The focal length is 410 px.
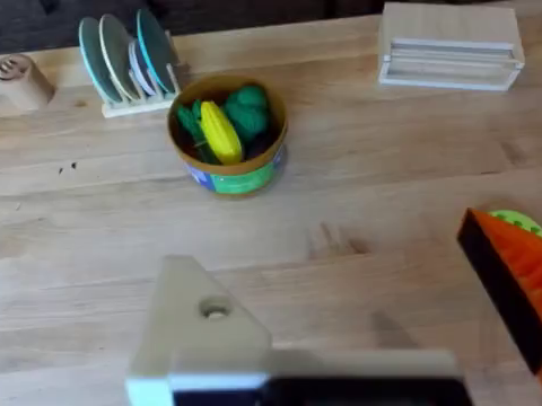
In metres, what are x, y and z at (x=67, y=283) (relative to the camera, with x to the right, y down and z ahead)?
(-0.246, 0.098, 0.496)

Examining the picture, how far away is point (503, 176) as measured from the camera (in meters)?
0.53

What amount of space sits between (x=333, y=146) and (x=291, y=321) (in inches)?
9.69

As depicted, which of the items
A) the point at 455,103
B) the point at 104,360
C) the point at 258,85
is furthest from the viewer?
the point at 455,103

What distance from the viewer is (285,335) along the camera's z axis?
1.498 feet

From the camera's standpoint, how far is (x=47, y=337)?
46.7cm

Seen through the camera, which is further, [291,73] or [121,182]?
[291,73]

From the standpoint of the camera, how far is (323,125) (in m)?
0.58

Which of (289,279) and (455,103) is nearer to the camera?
(289,279)

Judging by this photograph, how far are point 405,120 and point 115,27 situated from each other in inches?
16.38

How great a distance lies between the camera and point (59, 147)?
59.0cm

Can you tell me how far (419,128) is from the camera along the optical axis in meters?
0.57

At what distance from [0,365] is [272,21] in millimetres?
1835

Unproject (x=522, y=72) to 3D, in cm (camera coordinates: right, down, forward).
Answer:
(37.2, -19.3, 61.1)

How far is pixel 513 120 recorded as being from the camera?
22.59 inches

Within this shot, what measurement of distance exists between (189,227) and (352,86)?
319mm

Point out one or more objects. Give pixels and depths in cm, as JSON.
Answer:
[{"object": "yellow vegetable", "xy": [219, 130], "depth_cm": 46.4}, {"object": "bare white holder", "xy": [452, 65], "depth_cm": 59.8}]

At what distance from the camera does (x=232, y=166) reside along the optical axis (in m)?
0.44
